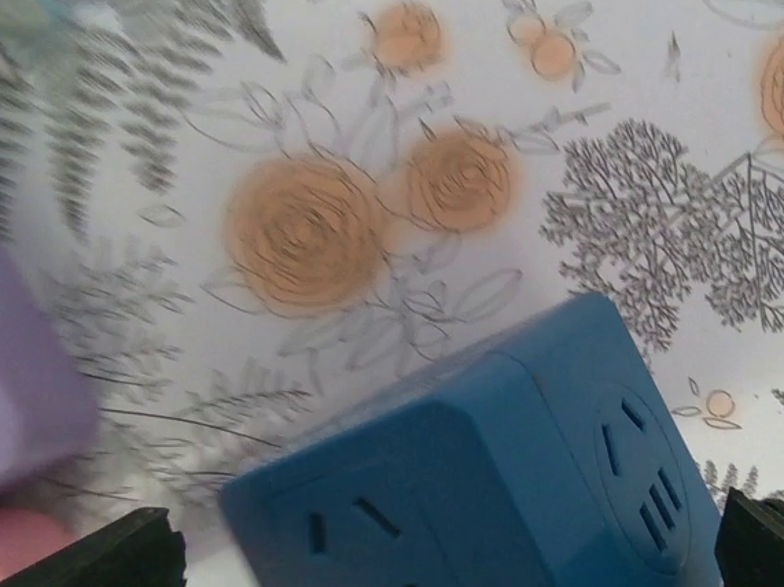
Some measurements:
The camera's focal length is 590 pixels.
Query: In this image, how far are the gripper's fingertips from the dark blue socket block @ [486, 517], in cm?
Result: 2.8 cm
